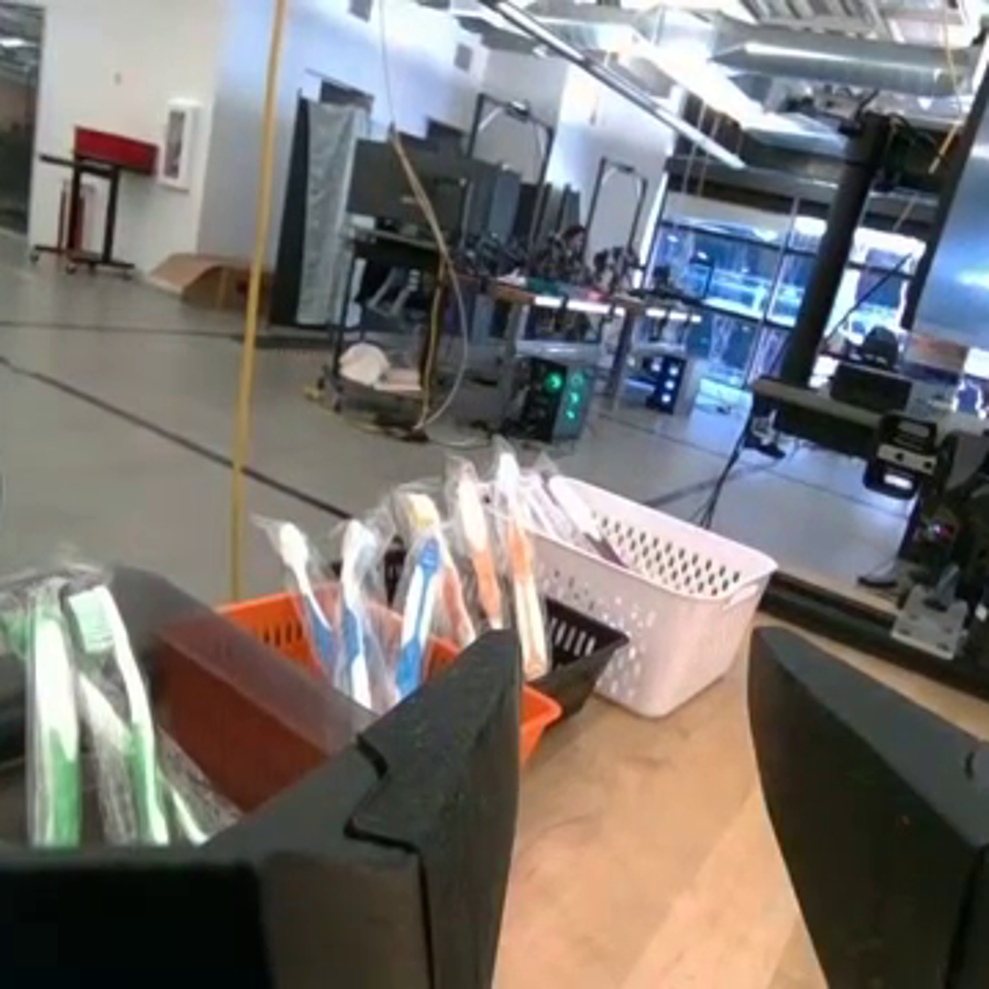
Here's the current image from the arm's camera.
Prompt: Robot hand: nearer to the toothbrush at <97, 622> or to the white bin at <685, 600>?
Response: The toothbrush

